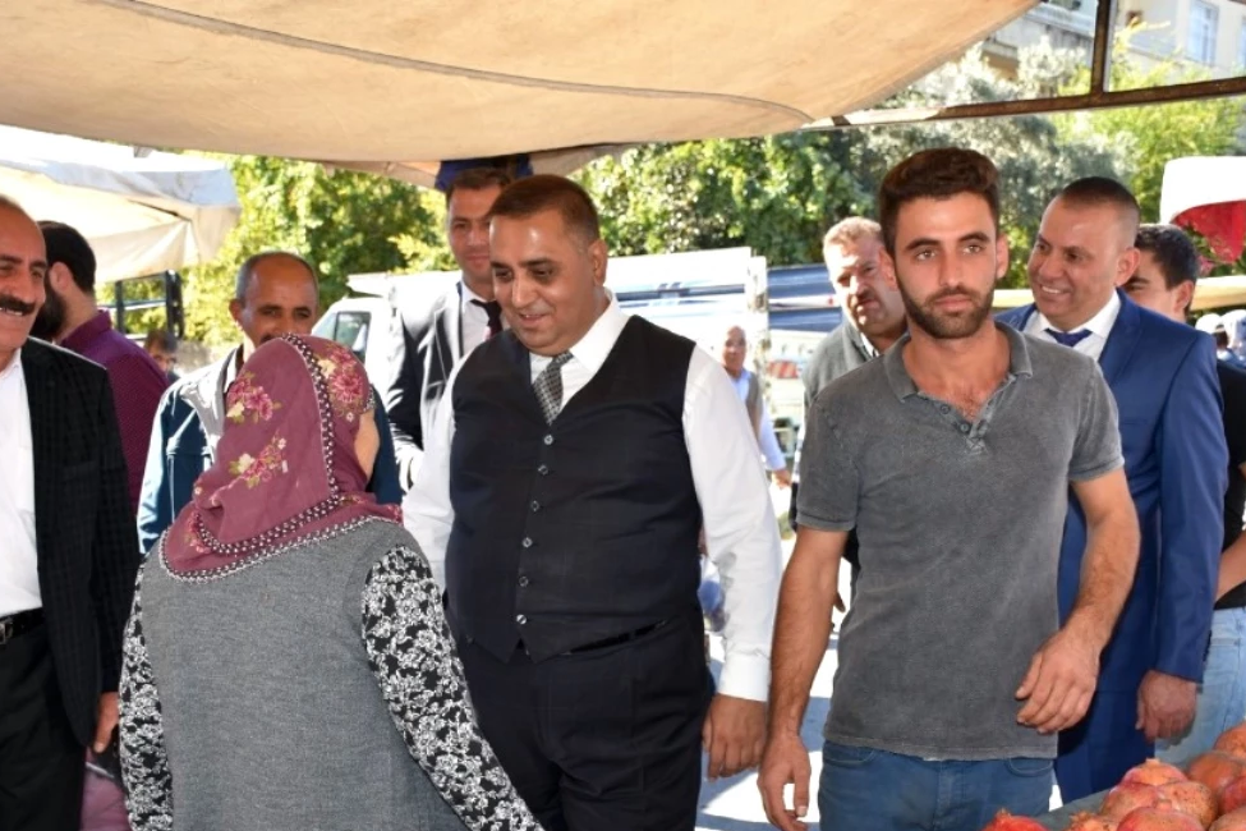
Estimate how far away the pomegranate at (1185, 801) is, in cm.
235.4
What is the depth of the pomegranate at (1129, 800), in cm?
235.7
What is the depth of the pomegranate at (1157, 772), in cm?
247.1
